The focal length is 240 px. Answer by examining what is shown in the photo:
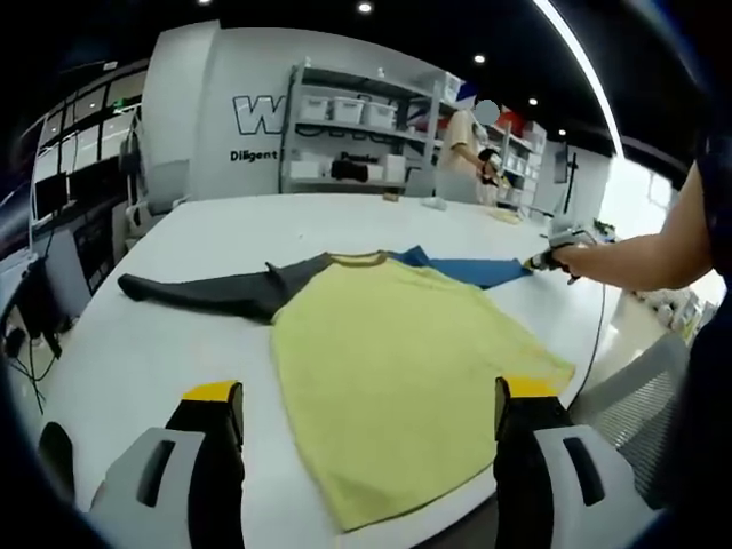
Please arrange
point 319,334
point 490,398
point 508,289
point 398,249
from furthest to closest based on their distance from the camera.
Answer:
point 398,249, point 508,289, point 319,334, point 490,398

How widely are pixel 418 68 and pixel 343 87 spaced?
1158 mm

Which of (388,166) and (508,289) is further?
(388,166)

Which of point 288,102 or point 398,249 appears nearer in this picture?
point 398,249

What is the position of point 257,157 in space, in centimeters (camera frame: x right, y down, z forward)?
(-120.5, -124.0, 216.1)

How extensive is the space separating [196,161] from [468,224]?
101.55 inches

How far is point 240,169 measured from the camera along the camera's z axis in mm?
2133

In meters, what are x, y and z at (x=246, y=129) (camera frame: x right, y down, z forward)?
(-1.301, -1.501, 1.955)

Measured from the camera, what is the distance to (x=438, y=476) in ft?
0.468

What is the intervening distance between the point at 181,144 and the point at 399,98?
2512 mm

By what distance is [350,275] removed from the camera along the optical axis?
0.420 m

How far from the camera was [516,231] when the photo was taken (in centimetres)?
103.5

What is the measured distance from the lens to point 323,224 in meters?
0.681

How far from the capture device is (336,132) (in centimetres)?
242.3

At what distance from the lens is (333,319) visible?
31.1 centimetres

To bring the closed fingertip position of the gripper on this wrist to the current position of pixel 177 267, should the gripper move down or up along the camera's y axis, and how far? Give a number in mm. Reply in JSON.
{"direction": "up", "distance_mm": 65}

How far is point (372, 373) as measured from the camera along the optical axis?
0.242 metres

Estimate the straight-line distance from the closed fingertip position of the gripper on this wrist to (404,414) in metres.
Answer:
0.116

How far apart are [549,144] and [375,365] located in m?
6.173

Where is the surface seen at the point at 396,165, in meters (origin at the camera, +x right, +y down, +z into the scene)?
(0.263, -1.157, 2.394)

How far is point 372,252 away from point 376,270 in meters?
0.103

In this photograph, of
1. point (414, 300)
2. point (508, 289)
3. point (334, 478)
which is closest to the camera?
point (334, 478)

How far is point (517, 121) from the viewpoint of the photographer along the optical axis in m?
3.432

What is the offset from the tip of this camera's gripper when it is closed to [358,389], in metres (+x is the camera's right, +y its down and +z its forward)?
(-0.010, 0.064, 0.097)

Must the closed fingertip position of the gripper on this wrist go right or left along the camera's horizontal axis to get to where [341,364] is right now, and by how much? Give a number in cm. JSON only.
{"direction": "left", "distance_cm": 3.0}

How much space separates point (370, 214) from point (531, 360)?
0.700 m

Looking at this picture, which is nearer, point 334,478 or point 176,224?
point 334,478
